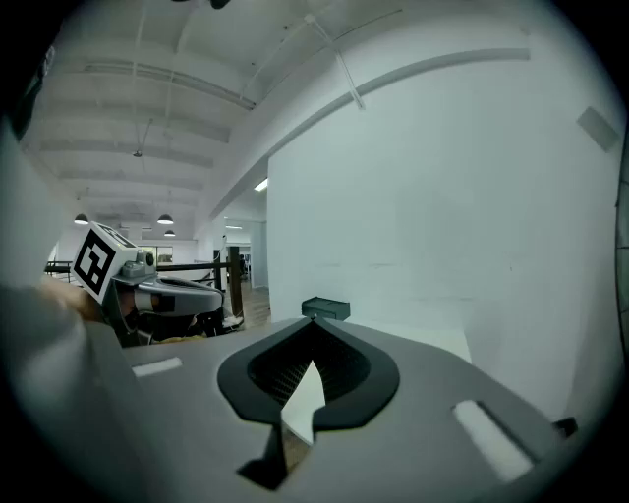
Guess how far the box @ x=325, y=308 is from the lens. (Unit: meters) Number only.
0.723
